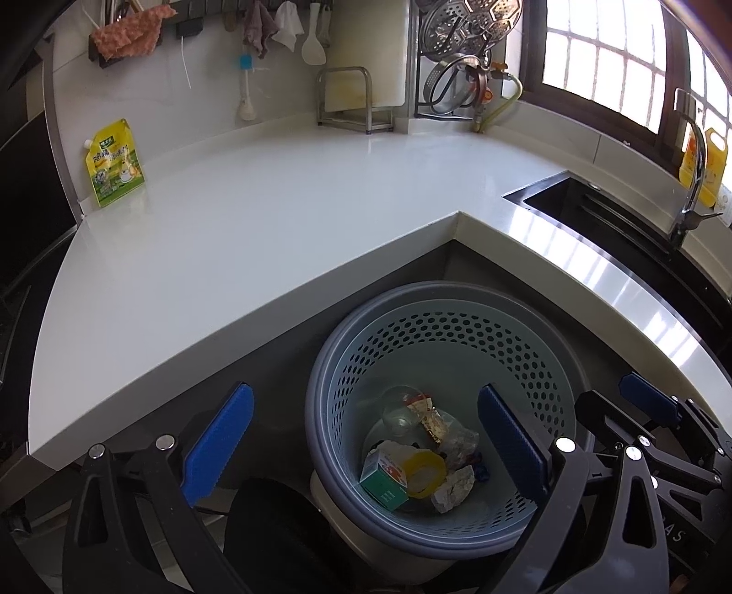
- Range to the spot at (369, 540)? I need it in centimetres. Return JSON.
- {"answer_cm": 31.4}
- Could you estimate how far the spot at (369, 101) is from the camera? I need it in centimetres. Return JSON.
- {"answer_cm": 49.3}
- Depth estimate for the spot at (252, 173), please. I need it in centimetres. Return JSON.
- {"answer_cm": 37.4}
